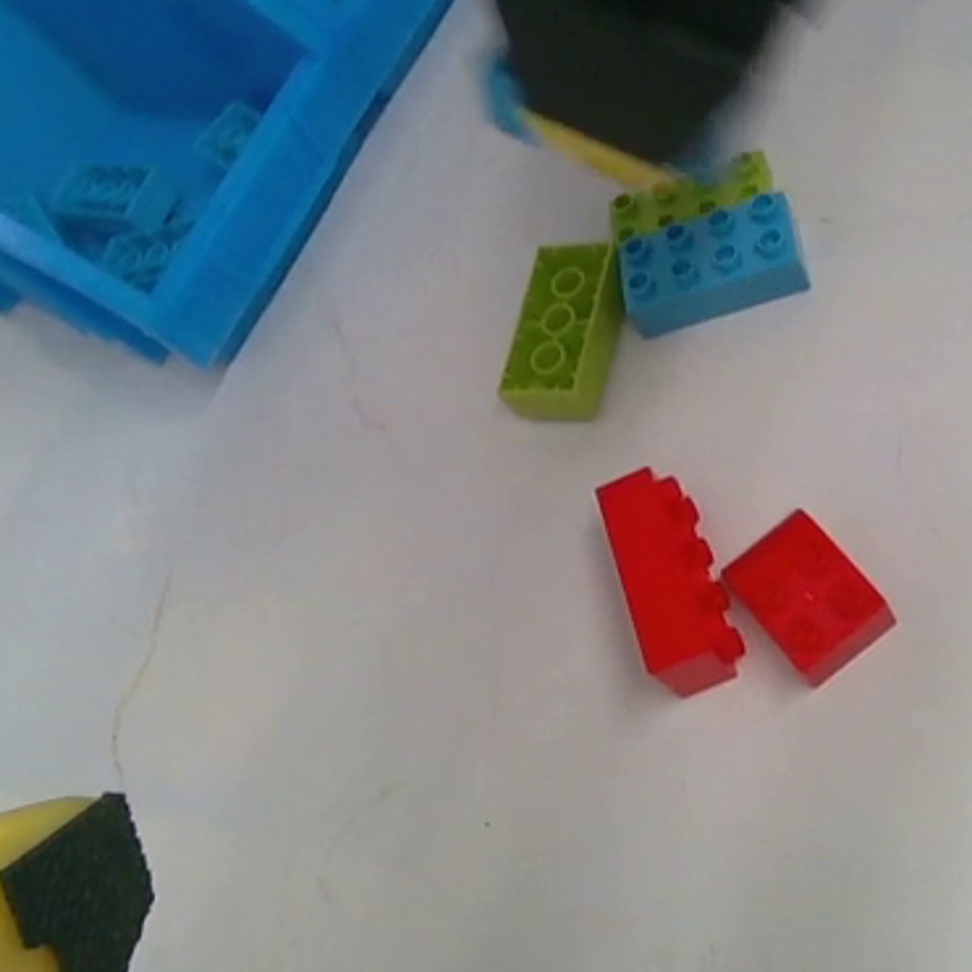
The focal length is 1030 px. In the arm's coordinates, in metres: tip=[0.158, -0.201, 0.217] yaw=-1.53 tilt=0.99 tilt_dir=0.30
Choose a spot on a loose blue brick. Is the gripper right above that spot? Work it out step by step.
Loose blue brick: pixel (713, 265)
Spot straight below the gripper: (941, 956)
Gap right in the image ~ -0.043 m
Gap up in the image ~ 0.217 m
Image right, in the arm's axes = (cos(yaw), sin(yaw)) = (cos(-1.53), sin(-1.53)) = (0.041, -0.999)
Image up, in the arm's axes = (-sin(yaw), cos(yaw)) = (0.999, 0.041)
Move = gap right * image right + gap up * image up = -0.043 * (0.041, -0.999) + 0.217 * (0.999, 0.041) = (0.215, 0.052) m
Target = tip + move = (0.158, -0.201) + (0.215, 0.052) = (0.373, -0.149) m
Length of the move = sqrt(0.215**2 + 0.052**2) = 0.221 m
Lined up (within 0.02 m)? 0.221 >= 0.02, so no
